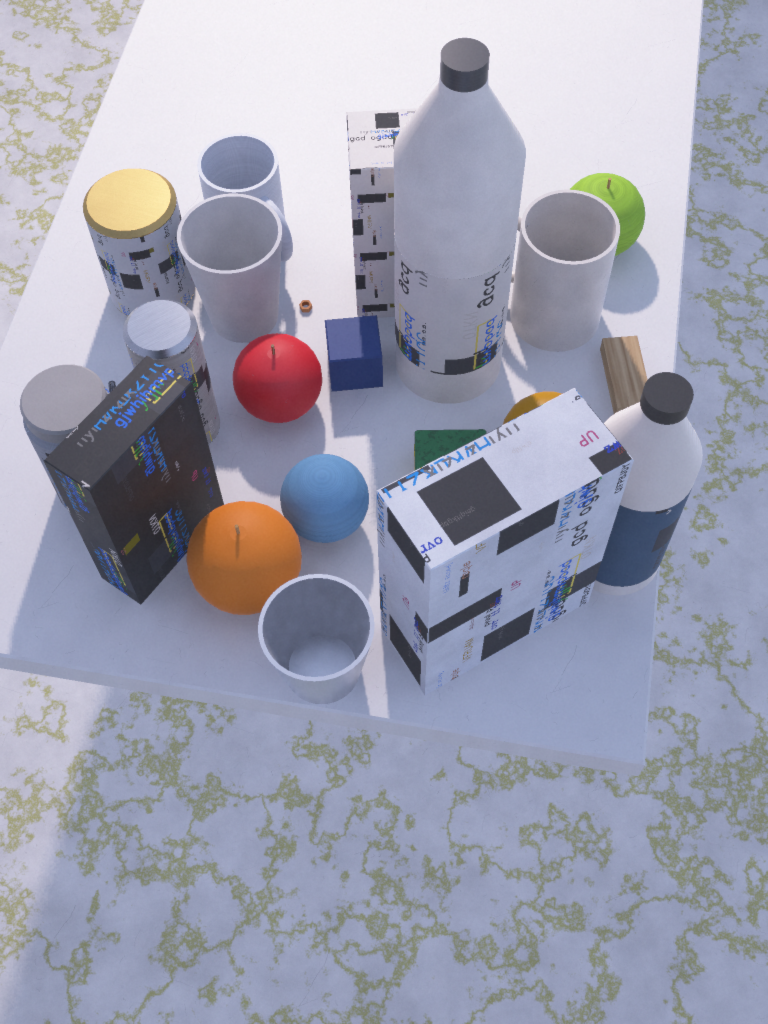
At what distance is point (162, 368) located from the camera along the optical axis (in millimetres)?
792

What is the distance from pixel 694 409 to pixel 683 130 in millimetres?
703

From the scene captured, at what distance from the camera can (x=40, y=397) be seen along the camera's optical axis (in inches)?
33.08

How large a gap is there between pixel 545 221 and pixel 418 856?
825 mm

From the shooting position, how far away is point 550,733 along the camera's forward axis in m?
0.844

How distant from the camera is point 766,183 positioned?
1991 mm

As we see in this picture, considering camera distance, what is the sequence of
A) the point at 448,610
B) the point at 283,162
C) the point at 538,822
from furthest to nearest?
1. the point at 538,822
2. the point at 283,162
3. the point at 448,610

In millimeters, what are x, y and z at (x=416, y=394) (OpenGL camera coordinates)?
(27, 96, -985)

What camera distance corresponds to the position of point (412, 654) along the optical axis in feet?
2.722

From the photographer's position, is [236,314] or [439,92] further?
[236,314]

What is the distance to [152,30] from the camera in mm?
1204

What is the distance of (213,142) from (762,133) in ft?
4.434

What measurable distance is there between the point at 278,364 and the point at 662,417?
0.324 metres

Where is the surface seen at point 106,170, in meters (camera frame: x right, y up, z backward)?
(-0.257, 0.316, -1.112)

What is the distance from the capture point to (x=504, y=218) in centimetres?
80.9

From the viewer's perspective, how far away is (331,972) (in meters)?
1.400

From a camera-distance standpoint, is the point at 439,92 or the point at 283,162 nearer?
the point at 439,92
